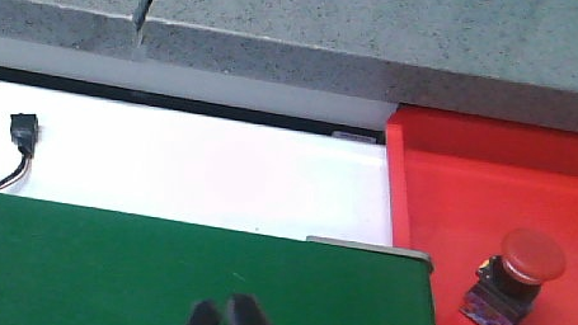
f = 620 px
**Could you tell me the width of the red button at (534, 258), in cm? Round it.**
about 4cm

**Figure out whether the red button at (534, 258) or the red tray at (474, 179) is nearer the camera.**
the red button

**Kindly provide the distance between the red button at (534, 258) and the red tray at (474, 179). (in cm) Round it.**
about 16cm

